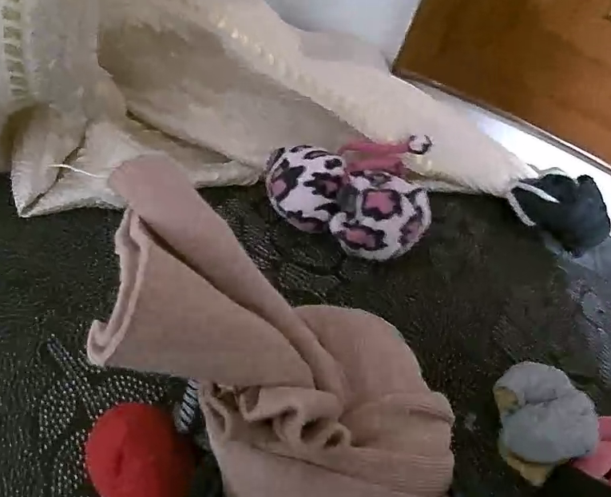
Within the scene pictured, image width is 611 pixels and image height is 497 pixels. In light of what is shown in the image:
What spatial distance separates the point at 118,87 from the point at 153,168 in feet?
0.631

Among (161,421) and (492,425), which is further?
(492,425)

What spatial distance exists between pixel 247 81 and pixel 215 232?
184 millimetres

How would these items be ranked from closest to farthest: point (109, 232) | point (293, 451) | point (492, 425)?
1. point (293, 451)
2. point (492, 425)
3. point (109, 232)

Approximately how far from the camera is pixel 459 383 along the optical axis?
0.733ft

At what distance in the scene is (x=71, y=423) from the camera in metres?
0.177

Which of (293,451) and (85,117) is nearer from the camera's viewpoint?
(293,451)

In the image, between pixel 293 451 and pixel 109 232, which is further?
pixel 109 232

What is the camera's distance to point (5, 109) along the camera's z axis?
17.0cm

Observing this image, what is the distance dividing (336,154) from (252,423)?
0.187 meters

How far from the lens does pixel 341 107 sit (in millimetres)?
261

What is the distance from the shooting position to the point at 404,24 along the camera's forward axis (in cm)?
28.8

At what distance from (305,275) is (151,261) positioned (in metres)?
0.165

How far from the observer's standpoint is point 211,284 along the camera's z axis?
89mm

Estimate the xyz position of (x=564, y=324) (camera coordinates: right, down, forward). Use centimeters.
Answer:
(15.5, 4.1, 26.3)

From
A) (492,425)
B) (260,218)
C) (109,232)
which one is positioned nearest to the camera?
(492,425)

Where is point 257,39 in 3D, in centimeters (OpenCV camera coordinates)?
(-2.6, -11.3, 24.6)

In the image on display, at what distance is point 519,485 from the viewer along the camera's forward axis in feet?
0.640

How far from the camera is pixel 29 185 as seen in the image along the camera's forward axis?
0.749 ft

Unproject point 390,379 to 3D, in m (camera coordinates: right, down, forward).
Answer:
(0.019, 0.029, 0.105)

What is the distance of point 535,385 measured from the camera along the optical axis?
197 millimetres

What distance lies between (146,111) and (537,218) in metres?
0.251
